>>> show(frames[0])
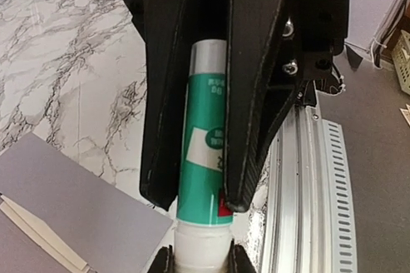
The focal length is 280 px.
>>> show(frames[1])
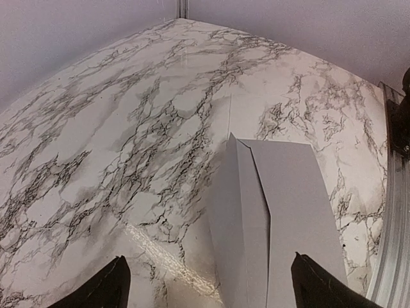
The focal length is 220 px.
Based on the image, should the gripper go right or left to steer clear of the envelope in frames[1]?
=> Left
